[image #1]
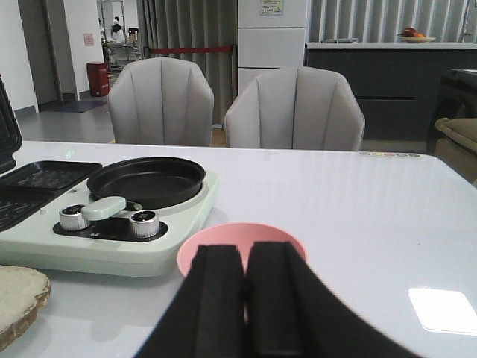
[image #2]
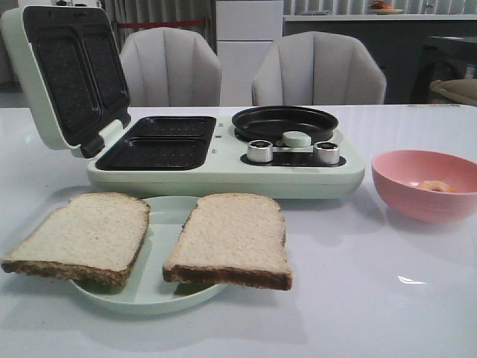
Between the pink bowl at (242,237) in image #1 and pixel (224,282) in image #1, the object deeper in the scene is the pink bowl at (242,237) in image #1.
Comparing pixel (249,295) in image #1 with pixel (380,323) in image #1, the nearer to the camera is pixel (249,295) in image #1.
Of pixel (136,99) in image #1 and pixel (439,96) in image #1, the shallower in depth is pixel (136,99) in image #1.
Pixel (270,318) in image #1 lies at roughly 8.0 centimetres from the camera.
